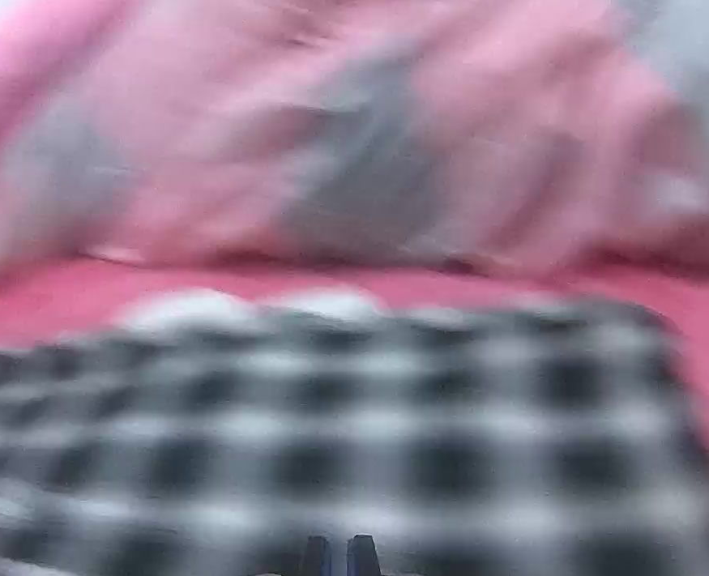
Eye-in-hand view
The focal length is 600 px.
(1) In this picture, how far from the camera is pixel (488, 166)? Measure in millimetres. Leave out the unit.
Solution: 390
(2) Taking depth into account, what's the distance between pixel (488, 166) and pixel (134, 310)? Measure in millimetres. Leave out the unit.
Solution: 264
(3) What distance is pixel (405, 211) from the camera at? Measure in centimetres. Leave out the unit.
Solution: 41.2
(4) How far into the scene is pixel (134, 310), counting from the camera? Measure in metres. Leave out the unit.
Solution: 0.426
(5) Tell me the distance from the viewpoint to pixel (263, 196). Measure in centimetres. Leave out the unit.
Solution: 44.5
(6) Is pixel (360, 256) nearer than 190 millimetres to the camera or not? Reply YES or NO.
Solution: NO
